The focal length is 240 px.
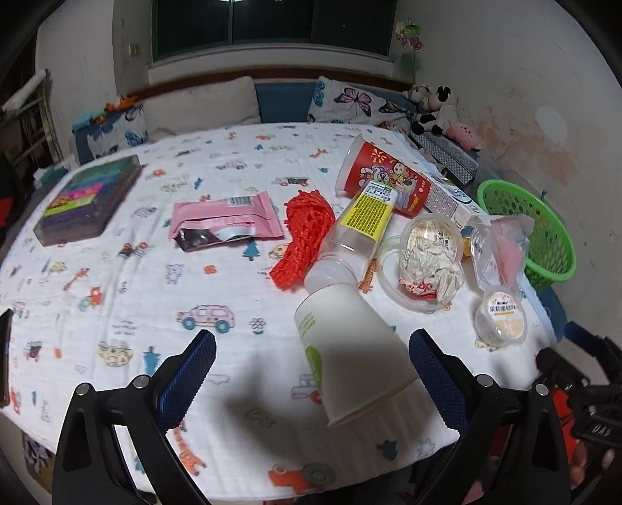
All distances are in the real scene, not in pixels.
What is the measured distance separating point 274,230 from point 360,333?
16.0 centimetres

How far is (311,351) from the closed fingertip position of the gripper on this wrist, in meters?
0.023

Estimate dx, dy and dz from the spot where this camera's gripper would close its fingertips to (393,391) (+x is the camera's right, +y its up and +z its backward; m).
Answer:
(0.044, -0.032, 0.024)

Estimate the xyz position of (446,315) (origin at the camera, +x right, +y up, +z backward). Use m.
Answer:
(0.138, -0.052, -0.211)

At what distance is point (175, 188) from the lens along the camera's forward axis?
0.330 metres

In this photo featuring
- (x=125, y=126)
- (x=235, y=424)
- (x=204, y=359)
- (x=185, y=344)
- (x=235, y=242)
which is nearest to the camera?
(x=204, y=359)

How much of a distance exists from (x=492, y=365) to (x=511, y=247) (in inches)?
5.05

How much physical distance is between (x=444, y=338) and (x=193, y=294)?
0.799ft

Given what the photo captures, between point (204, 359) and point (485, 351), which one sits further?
point (485, 351)

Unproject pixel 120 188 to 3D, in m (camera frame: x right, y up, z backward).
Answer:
(-0.331, 0.134, -0.306)

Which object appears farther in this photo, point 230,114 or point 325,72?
point 325,72

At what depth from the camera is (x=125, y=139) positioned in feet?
2.799

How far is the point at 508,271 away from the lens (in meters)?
0.201

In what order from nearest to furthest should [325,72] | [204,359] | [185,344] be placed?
[204,359] < [185,344] < [325,72]

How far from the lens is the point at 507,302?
0.187 meters

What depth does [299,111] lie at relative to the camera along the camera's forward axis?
110.0 cm

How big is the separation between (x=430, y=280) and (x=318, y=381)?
0.125 metres

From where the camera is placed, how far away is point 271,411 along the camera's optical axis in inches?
5.86

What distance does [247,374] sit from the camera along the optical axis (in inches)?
6.53

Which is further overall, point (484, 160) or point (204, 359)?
point (484, 160)

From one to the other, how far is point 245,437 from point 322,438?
0.180ft

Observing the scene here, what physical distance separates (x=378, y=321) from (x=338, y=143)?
43.8 cm

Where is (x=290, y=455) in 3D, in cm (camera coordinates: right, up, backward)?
(-1.4, -13.3, -12.8)

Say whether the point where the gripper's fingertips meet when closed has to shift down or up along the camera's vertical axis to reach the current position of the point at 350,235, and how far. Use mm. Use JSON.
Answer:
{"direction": "up", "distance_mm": 59}

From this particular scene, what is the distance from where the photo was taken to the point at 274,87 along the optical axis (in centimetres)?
100.8

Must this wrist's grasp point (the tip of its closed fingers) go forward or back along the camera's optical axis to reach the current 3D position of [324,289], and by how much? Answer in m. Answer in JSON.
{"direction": "forward", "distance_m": 0.031}

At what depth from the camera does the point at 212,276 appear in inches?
8.79
